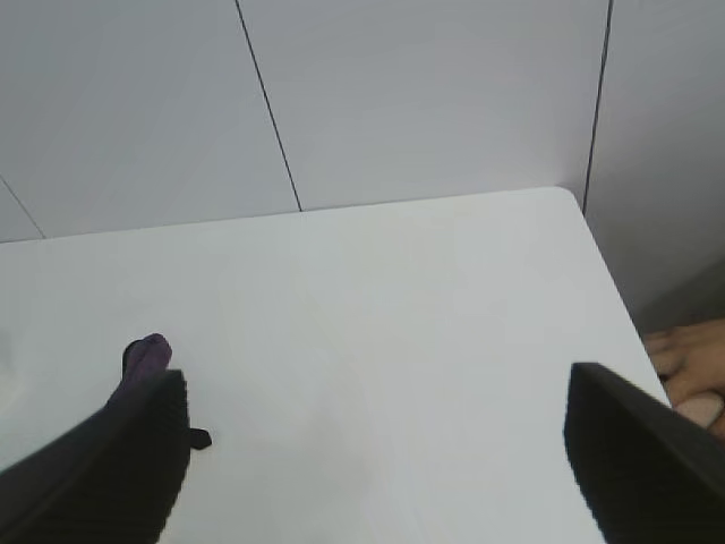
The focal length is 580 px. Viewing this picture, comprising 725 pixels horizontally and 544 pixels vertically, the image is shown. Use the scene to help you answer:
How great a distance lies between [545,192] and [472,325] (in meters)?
0.257

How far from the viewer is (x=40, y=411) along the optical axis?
0.587 meters

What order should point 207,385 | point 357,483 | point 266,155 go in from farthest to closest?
point 266,155, point 207,385, point 357,483

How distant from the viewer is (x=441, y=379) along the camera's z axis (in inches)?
21.45

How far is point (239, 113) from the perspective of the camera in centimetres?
66.6

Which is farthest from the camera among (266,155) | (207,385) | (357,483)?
(266,155)

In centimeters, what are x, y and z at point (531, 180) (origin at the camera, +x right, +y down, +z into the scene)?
(19.6, -9.2, 68.9)

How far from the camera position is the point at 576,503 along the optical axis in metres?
0.436

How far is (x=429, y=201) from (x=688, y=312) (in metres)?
0.390

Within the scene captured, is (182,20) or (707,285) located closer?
(182,20)

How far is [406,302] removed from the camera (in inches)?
25.02

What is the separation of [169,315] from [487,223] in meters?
0.399

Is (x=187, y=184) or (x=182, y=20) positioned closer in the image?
(x=182, y=20)

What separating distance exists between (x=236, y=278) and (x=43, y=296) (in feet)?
0.839

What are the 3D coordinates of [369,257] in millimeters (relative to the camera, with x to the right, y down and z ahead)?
(4, -1, 706)

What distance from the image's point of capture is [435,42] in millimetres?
587

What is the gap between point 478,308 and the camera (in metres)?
0.611

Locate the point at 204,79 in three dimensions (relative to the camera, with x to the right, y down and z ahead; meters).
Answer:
(-0.178, -0.196, 0.641)

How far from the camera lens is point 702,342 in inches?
23.13

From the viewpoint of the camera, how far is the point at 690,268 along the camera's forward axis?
0.757 meters

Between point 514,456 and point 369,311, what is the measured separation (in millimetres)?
223

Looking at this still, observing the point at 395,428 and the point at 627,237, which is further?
the point at 627,237

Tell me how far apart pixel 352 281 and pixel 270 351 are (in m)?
0.132
